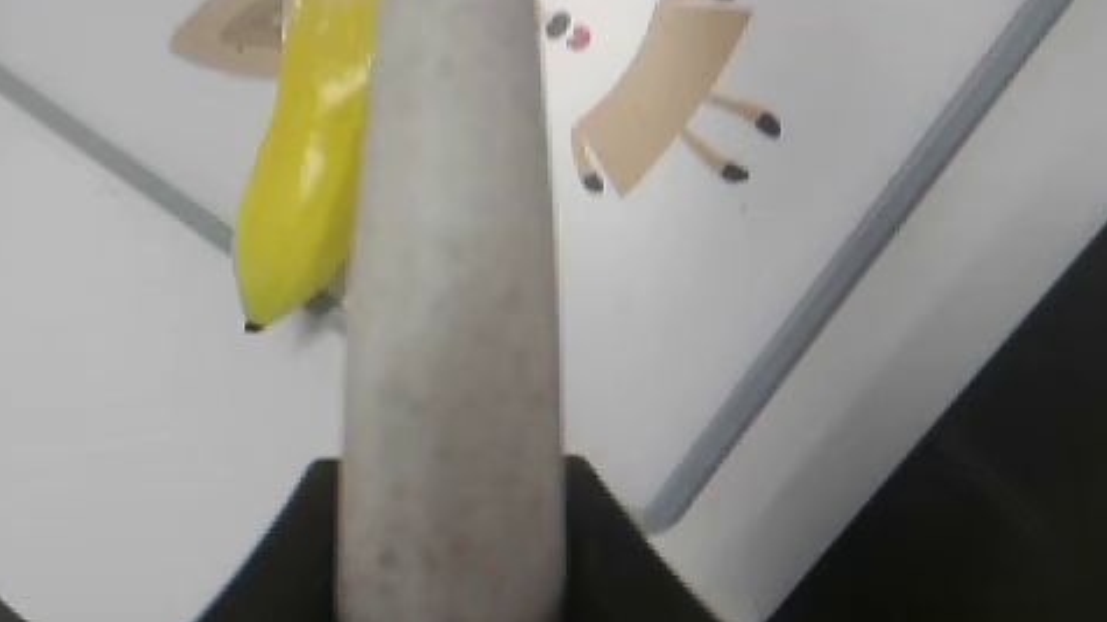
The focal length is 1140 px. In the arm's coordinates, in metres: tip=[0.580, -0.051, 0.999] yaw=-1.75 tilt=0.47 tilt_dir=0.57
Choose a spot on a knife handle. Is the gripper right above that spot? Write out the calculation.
Knife handle: at (439, 210)
Where the gripper would land: (683, 332)
Gap right in the image ≈ 0.008 m (as if seen from straight overhead; perspective puts the point's pixel left of the landing spot)
Gap up in the image ≈ 0.036 m
Image right, in the arm's axes = (cos(yaw), sin(yaw)) = (cos(-1.75), sin(-1.75)) = (-0.178, -0.984)
Image up, in the arm's axes = (-sin(yaw), cos(yaw)) = (0.984, -0.178)
Move = gap right × image right + gap up × image up = 0.008 × (-0.178, -0.984) + 0.036 × (0.984, -0.178) = (0.034, -0.014) m
Goal = tip + move = (0.580, -0.051) + (0.034, -0.014) = (0.614, -0.065) m
Distance to move = √(0.034² + (-0.014)²) = 0.037 m
Lined up (within 0.02 m)? 0.037 ≥ 0.02, so no
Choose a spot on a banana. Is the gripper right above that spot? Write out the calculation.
Banana: at (311, 140)
Where the gripper would land: (683, 332)
Gap right in the image ≈ -0.097 m
Gap up in the image ≈ 0.055 m
Image right, in the arm's axes = (cos(yaw), sin(yaw)) = (cos(-1.75), sin(-1.75)) = (-0.178, -0.984)
Image up, in the arm's axes = (-sin(yaw), cos(yaw)) = (0.984, -0.178)
Move = gap right × image right + gap up × image up = -0.097 × (-0.178, -0.984) + 0.055 × (0.984, -0.178) = (0.071, 0.086) m
Goal = tip + move = (0.580, -0.051) + (0.071, 0.086) = (0.651, 0.035) m
Distance to move = √(0.071² + 0.086²) = 0.112 m
Lined up (within 0.02 m)? 0.112 ≥ 0.02, so no
